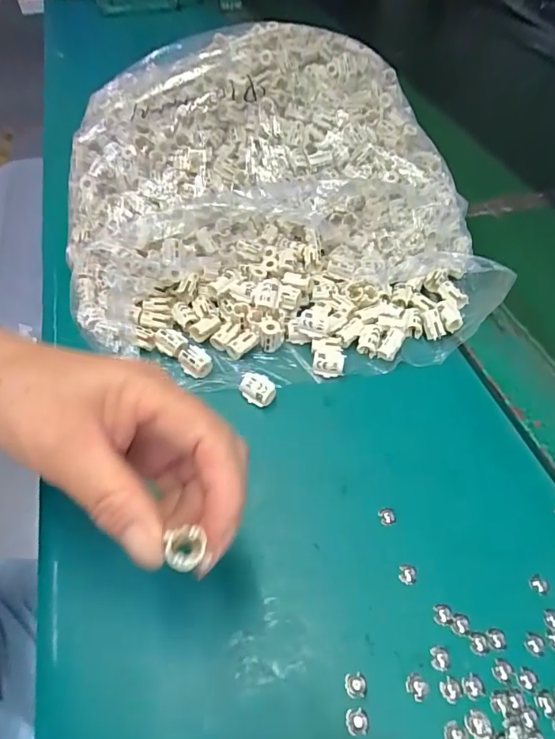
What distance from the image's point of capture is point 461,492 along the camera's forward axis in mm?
284

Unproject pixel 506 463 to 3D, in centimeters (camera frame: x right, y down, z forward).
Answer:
(14.7, 6.0, 29.7)

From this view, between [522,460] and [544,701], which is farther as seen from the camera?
[522,460]

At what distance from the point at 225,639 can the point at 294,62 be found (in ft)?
1.628

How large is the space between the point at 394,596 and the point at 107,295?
288 mm

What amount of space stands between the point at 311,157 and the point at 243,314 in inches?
6.98

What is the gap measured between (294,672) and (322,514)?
8.0 cm

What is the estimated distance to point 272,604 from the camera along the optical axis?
244mm

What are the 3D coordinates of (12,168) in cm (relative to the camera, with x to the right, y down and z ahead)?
(-64.4, -48.7, 112.5)

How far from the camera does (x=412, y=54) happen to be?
2.500 feet

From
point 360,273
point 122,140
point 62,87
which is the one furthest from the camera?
point 62,87

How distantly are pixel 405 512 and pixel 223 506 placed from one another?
14.6cm

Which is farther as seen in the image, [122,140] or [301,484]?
[122,140]

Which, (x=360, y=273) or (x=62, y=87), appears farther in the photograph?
(x=62, y=87)

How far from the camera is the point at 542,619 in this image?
24.2cm

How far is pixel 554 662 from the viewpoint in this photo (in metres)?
0.230

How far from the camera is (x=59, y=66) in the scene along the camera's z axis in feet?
2.409

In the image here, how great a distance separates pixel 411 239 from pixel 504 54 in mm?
751

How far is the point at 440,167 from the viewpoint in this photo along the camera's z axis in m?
0.416

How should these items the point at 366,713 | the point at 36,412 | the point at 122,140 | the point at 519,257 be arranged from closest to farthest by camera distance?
the point at 36,412 → the point at 366,713 → the point at 122,140 → the point at 519,257

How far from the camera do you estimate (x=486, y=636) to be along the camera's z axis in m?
0.236

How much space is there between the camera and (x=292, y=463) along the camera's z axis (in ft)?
0.958

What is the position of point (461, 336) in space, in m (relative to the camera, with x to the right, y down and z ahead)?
(0.138, -0.025, 0.349)
